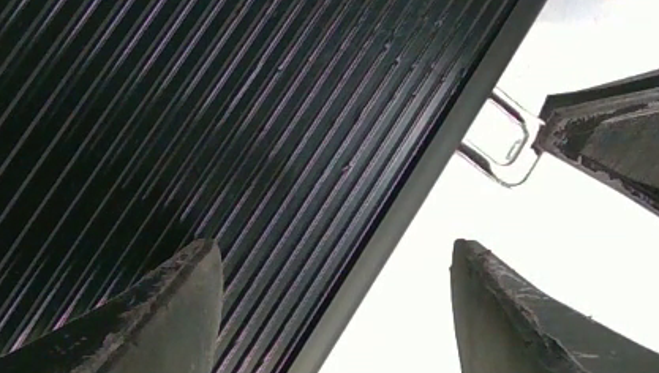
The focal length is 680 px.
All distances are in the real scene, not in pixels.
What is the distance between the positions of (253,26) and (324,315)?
2.95 inches

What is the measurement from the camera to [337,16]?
154 mm

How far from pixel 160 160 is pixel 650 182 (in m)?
0.147

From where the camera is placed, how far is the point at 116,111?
0.441ft

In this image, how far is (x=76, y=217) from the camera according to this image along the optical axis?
13.6 centimetres

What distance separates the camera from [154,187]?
0.467 ft

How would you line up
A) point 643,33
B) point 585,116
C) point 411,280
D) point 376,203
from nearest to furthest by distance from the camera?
point 376,203, point 585,116, point 411,280, point 643,33

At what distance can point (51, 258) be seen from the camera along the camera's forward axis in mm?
135

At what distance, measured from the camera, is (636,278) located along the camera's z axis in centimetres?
36.4

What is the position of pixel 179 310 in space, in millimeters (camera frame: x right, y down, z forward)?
(-25, 21, 114)

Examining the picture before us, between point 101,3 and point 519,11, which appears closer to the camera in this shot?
point 101,3

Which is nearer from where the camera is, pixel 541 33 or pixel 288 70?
pixel 288 70

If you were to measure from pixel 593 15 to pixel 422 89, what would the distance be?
160 mm

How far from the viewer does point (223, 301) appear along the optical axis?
0.158 meters

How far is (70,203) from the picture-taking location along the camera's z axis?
134 millimetres

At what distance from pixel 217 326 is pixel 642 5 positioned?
26.0 centimetres

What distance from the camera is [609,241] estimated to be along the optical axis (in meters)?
0.342

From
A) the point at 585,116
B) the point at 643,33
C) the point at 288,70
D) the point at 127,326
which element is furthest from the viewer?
the point at 643,33

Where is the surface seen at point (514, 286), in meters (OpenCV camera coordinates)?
(0.030, 0.016, 0.111)

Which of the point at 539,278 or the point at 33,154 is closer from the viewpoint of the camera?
the point at 33,154

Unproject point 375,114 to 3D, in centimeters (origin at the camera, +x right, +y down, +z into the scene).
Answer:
(1.1, -1.8, 16.7)
